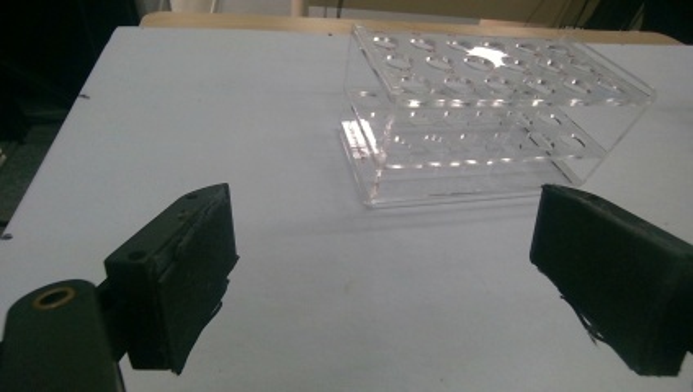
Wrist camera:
depth reading for the spot at pixel 378,257 = 18cm.
measured depth of the spot at pixel 22,66 = 109cm.
extra camera distance the spot at pixel 484,200 compared to the spot at pixel 571,87 = 3cm.
distance from camera to the spot at pixel 257,299 = 16cm.
depth reading for the spot at pixel 77,36 = 104cm.
the spot at pixel 293,350 camera depth = 14cm.
